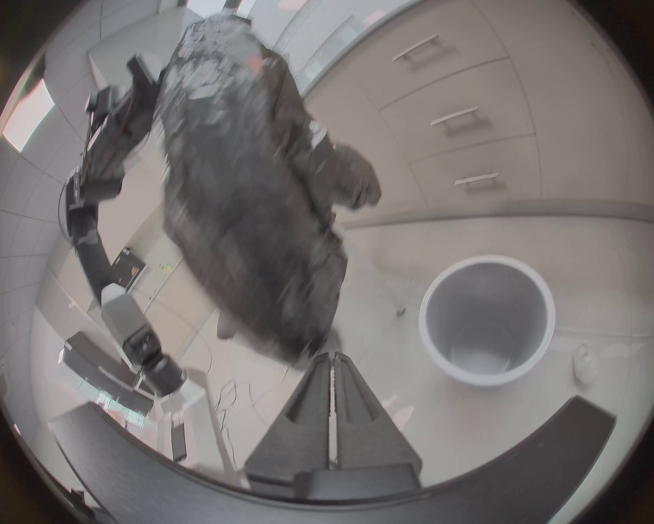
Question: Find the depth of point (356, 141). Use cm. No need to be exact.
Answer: It's 62 centimetres away.

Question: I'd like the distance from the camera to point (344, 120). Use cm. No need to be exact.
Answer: The camera is 57 centimetres from point (344, 120).

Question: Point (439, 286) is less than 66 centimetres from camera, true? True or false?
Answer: true

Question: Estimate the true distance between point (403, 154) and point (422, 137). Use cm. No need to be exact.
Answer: Looks like 10 centimetres.

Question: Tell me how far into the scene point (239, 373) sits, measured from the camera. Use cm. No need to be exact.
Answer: It's about 97 centimetres away.

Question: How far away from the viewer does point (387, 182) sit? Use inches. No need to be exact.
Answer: Roughly 28 inches from the viewpoint.

